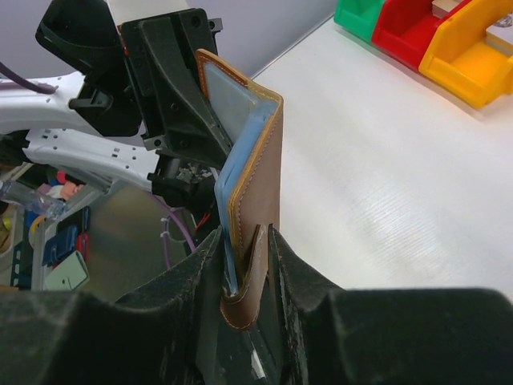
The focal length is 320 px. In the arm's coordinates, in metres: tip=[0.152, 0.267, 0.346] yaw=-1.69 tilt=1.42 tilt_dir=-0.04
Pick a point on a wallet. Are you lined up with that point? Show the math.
Wallet: pixel (228, 95)
Spot straight below the gripper: (371, 324)
Gap right in the image ≈ -0.006 m
Gap up in the image ≈ 0.086 m
Image right, in the arm's axes = (cos(yaw), sin(yaw)) = (cos(-1.69), sin(-1.69)) = (-0.119, -0.993)
Image up, in the arm's axes = (-sin(yaw), cos(yaw)) = (0.993, -0.119)
Move = gap right * image right + gap up * image up = -0.006 * (-0.119, -0.993) + 0.086 * (0.993, -0.119) = (0.086, -0.004) m
Goal = tip + move = (0.152, 0.267) + (0.086, -0.004) = (0.238, 0.263) m
Distance to move = sqrt(0.086^2 + (-0.004)^2) = 0.086 m
Lined up (within 0.02 m)? 0.086 >= 0.02, so no
